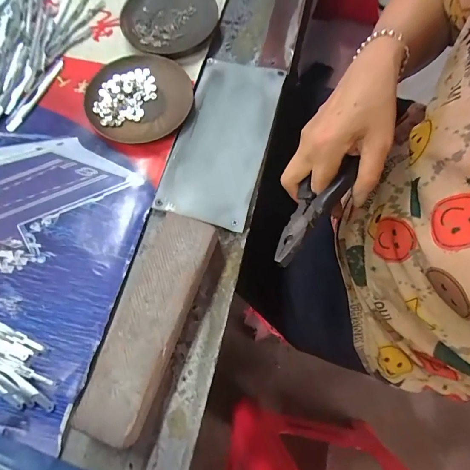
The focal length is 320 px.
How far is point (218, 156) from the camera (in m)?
0.342
